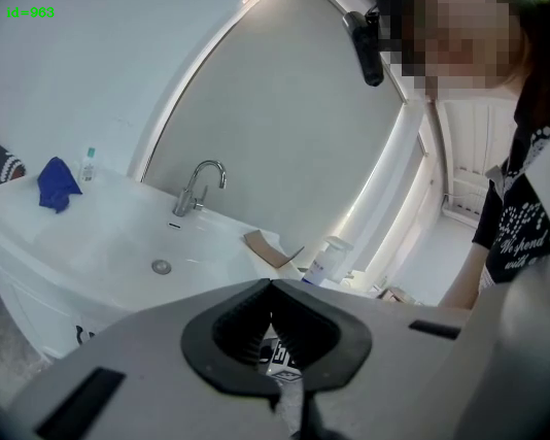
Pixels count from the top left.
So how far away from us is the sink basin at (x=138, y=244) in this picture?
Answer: 0.437 meters.
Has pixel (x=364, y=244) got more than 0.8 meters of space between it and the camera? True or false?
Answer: True.
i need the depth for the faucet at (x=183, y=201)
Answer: 0.539 meters.
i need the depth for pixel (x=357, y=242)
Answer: 1.379 meters.
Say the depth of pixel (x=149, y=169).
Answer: 0.621 meters.
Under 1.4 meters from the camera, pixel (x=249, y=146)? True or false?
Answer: True.
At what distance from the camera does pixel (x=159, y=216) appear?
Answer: 0.496 meters.
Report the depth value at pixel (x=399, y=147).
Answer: 1.197 meters.
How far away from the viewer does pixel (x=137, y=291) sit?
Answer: 0.343 meters.
